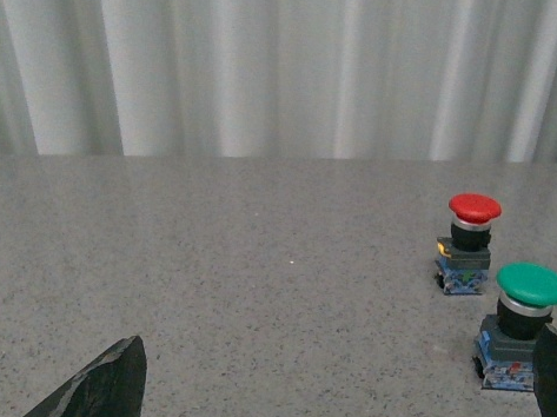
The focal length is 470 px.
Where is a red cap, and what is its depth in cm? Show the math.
Location: (475, 209)
Endpoints: (451, 209), (501, 209)
Size in pixels = 501 - 451 = 50 px
True size: about 3.6 cm
Distance = focal length * true size / size in pixels = 470 * 3.6 / 50 = 33.8 cm
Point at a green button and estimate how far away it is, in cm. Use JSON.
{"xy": [530, 283], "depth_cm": 26.7}
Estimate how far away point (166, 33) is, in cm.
62.6
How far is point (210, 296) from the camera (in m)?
0.38
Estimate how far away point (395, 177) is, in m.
0.62
